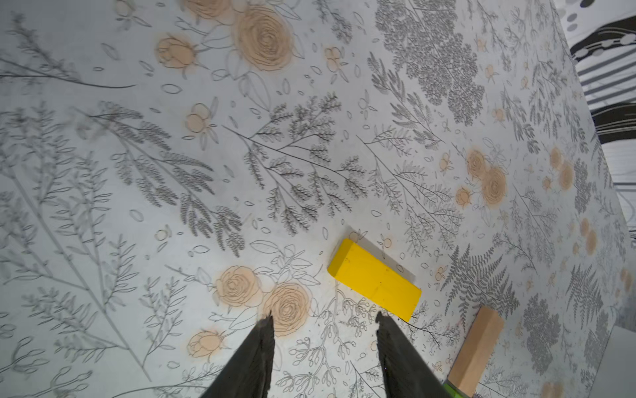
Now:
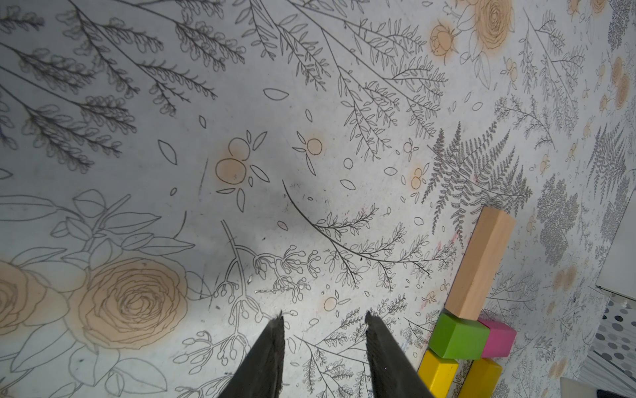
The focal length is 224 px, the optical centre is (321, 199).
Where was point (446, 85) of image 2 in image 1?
[463, 221]
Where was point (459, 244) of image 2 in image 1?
[462, 329]
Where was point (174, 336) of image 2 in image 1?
[294, 335]
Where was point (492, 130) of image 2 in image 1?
[490, 252]
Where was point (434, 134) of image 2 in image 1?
[453, 248]
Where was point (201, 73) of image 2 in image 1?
[348, 200]
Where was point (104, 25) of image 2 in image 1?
[321, 177]
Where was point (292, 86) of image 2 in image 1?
[384, 210]
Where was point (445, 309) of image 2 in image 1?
[448, 381]
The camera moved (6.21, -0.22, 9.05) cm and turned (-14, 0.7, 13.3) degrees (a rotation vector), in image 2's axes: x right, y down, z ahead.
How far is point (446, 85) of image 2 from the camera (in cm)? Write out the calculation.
In image 1: (463, 221)
Lens distortion: small, but non-square pixels can throw off triangulation
Depth ≈ 14.7 cm
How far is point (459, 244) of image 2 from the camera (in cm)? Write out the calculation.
In image 1: (462, 329)
Lens distortion: small, but non-square pixels can throw off triangulation
Depth ≈ 18.5 cm
